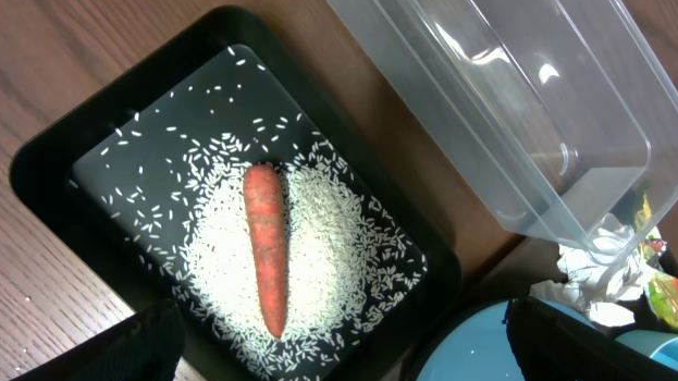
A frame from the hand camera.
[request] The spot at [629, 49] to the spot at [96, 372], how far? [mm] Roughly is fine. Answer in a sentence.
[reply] Measured in 3D, the distance from the spot at [629, 49] to the spot at [96, 372] is 342 millimetres.
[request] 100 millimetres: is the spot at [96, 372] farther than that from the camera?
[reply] no
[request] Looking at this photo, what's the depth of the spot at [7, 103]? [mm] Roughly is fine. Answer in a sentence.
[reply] The scene depth at the spot at [7, 103] is 242 millimetres.
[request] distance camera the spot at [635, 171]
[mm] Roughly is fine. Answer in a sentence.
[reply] From where the picture was taken, the spot at [635, 171] is about 286 millimetres away.
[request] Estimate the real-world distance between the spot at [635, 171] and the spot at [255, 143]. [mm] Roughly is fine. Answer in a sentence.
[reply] The 3D distance between the spot at [635, 171] and the spot at [255, 143] comes to 311 millimetres.
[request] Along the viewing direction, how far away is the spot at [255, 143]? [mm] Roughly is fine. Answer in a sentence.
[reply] The spot at [255, 143] lies at roughly 277 millimetres from the camera.
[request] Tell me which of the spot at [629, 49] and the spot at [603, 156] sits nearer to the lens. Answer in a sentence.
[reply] Of the spot at [629, 49] and the spot at [603, 156], the camera is closer to the spot at [629, 49].
